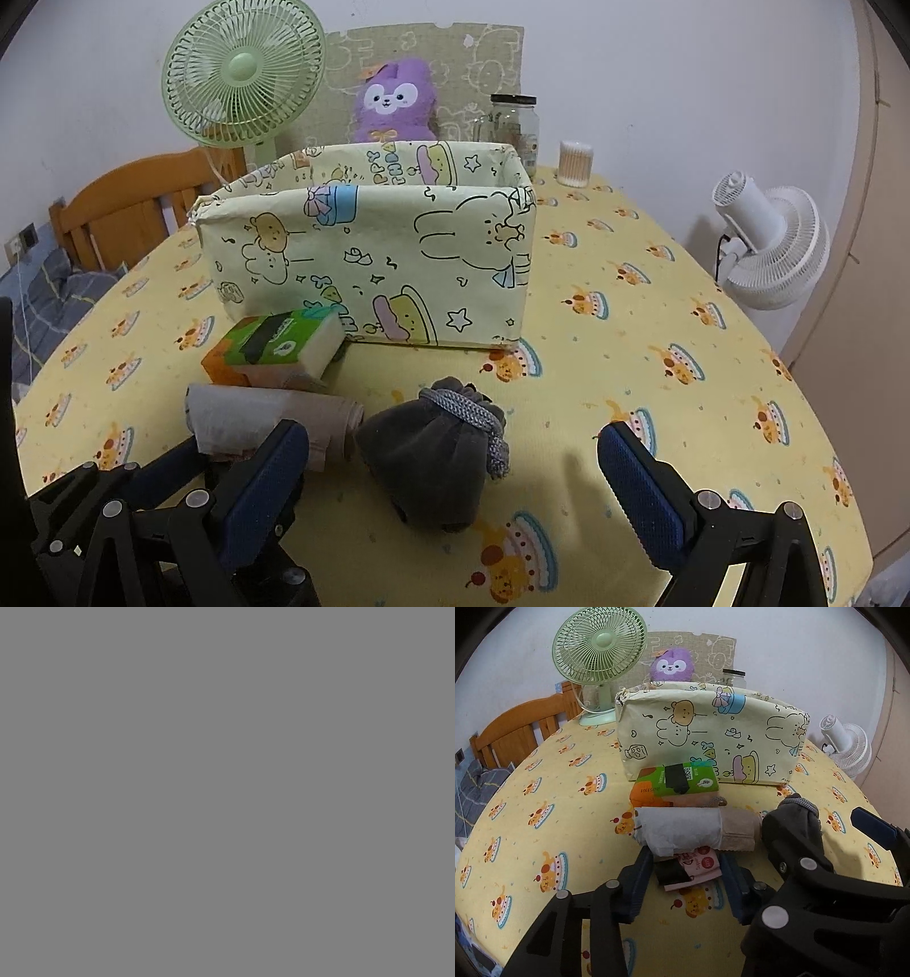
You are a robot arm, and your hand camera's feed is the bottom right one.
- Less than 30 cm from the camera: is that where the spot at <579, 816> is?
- Yes
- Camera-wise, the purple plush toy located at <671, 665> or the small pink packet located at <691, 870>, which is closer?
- The small pink packet
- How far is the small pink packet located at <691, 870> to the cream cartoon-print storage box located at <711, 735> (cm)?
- Approximately 11.7 cm
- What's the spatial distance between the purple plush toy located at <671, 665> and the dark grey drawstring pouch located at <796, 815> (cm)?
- Approximately 52.9 cm
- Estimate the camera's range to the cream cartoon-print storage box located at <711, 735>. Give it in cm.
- Approximately 15.1 cm
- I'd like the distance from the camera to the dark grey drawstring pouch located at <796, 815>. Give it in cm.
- Approximately 11.6 cm
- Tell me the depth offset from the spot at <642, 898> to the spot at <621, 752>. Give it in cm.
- Approximately 8.5 cm
